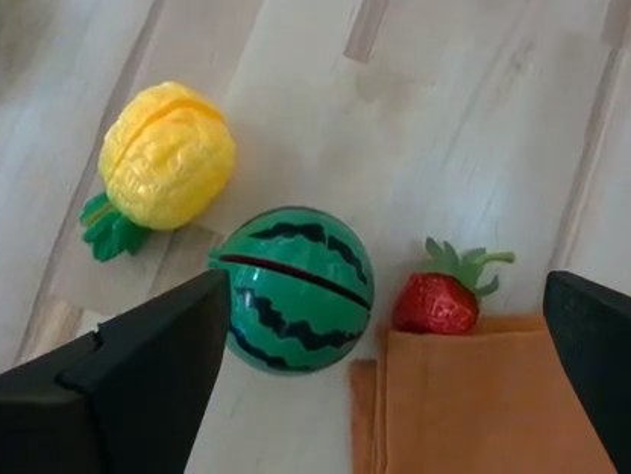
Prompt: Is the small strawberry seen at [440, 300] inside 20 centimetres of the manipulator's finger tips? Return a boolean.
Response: True

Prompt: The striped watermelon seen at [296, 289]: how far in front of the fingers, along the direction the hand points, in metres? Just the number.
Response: 0.049

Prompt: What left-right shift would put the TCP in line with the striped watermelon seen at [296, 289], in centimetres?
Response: 2.7 left

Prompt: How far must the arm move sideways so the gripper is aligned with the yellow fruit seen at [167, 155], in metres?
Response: 0.076 left

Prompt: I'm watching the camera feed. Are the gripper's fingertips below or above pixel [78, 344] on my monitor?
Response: Above

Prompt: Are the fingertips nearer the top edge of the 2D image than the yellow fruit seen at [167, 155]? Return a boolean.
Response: False

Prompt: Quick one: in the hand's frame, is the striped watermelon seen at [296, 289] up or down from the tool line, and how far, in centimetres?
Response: 2.8 down

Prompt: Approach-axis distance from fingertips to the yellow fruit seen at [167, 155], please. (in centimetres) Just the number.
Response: 8.0

